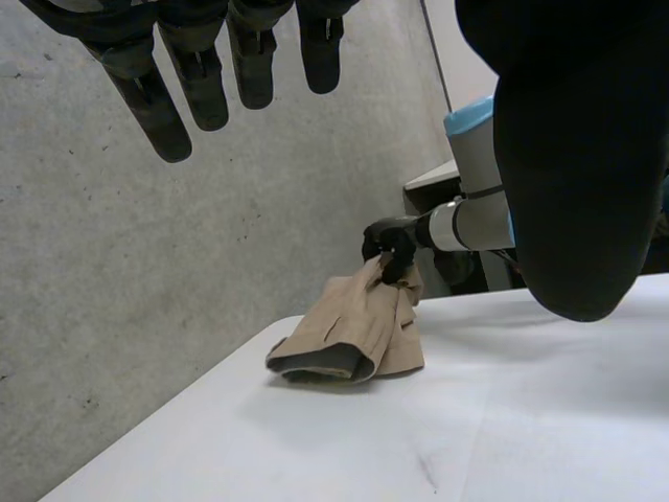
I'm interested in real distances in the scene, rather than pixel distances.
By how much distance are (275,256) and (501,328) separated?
59.0 centimetres

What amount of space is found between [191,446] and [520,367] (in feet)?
1.406

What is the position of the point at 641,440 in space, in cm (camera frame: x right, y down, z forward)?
(25.0, 15.2, 33.3)

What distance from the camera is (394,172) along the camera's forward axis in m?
1.719

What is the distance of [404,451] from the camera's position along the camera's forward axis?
1.322 feet

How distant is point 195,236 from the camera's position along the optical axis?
2.704 ft

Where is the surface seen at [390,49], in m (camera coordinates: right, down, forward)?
(0.258, -0.963, 1.919)

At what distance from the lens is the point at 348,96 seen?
4.862 ft

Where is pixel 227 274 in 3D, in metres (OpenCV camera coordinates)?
(-0.231, 0.043, 0.876)

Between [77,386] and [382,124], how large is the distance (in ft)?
4.704

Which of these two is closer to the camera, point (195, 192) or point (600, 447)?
point (600, 447)

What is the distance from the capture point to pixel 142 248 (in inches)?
28.48

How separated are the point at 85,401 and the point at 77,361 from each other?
0.198 feet

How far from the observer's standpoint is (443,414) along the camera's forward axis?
0.437 metres

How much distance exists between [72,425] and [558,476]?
0.622 m

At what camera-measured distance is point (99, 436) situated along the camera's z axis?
0.614 m

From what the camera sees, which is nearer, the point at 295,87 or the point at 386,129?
the point at 295,87

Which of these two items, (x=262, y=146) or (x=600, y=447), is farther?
(x=262, y=146)

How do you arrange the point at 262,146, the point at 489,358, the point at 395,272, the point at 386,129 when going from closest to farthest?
the point at 489,358 < the point at 395,272 < the point at 262,146 < the point at 386,129

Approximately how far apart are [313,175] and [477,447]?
37.38 inches

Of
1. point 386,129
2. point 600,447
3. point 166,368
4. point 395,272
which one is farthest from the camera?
point 386,129

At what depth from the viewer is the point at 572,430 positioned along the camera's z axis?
364mm

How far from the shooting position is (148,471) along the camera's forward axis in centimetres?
51.5
